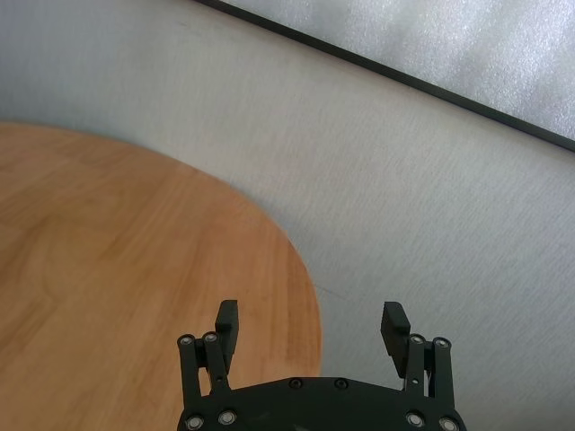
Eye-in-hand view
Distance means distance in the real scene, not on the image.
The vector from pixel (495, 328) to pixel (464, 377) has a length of 4.7 inches.
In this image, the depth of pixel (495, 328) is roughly 22.5 inches.
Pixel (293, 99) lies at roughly 20.2 inches from the camera.
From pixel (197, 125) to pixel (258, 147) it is 4.2 inches.
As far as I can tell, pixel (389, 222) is 21.6 inches from the camera.
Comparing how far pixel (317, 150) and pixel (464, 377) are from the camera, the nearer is pixel (317, 150).
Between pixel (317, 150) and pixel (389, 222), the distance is 6.2 inches.
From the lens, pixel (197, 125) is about 22.4 inches away.
